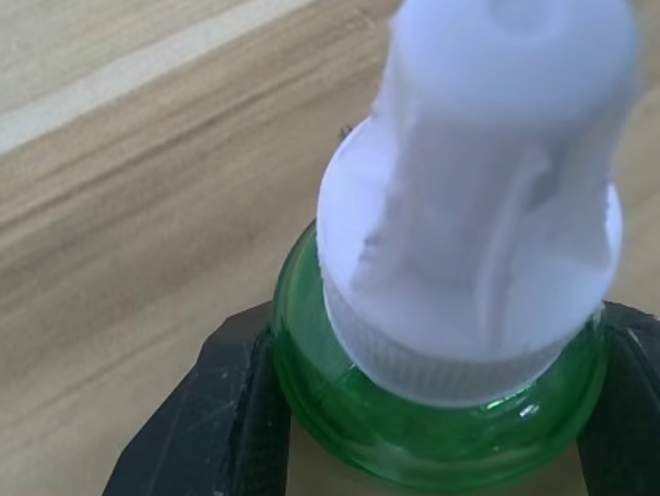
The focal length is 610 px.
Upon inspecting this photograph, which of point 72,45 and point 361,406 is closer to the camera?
point 361,406

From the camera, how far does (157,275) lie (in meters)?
0.120

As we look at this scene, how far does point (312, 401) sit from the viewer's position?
0.241 feet

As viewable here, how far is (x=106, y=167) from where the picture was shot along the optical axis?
0.433 feet

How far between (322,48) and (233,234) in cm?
5.1

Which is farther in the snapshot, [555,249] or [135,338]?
[135,338]

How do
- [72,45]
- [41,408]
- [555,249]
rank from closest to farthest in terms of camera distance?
[555,249]
[41,408]
[72,45]

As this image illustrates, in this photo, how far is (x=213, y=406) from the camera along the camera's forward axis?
6.8 centimetres

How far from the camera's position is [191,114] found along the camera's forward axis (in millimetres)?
137

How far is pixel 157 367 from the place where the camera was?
4.37 inches

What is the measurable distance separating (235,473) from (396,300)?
0.93 inches

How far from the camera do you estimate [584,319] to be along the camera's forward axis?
0.195 ft

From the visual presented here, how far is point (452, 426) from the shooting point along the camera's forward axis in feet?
0.220

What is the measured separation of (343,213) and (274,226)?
6.3cm

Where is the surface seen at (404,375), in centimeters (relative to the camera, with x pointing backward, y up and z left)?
(-6.3, -1.3, -0.8)

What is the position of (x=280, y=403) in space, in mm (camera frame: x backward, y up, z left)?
(-79, -20, 6)

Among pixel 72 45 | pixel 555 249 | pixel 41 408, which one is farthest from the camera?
pixel 72 45

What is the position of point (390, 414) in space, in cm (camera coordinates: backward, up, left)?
(-6.7, -1.8, -0.7)

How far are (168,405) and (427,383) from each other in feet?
0.095

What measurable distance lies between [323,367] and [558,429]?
0.096ft

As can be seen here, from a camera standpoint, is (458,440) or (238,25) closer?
(458,440)

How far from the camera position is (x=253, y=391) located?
0.070 meters
